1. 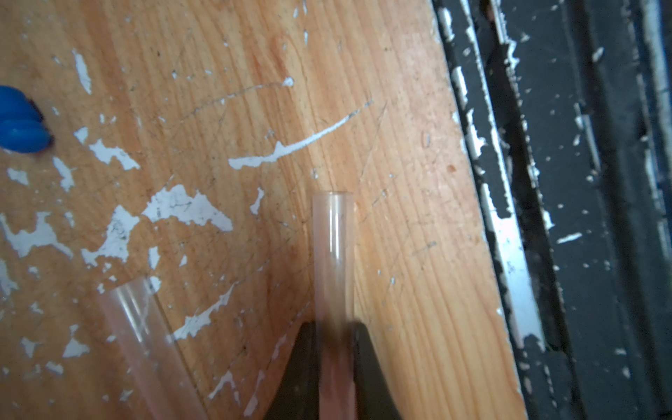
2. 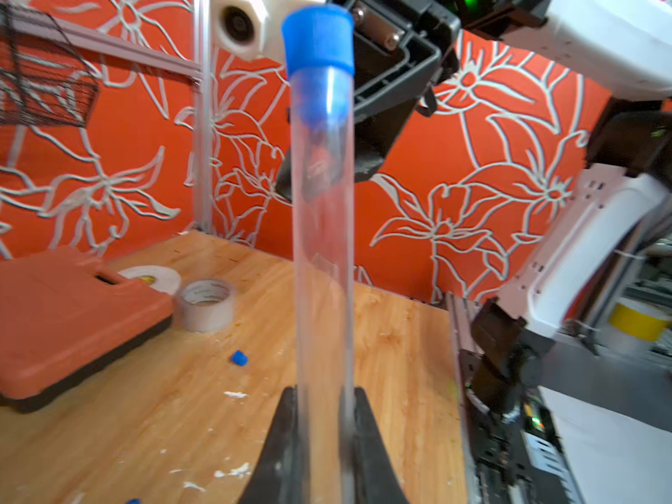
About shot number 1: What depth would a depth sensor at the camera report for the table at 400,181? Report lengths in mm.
90 millimetres
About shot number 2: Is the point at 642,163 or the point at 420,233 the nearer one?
the point at 642,163
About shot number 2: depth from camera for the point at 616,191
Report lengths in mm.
313 millimetres
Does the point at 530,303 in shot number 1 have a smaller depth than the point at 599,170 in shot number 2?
yes
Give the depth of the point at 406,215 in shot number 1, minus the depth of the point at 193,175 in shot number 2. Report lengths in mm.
-712 millimetres
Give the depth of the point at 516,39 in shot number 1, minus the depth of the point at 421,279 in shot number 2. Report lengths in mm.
-668 millimetres
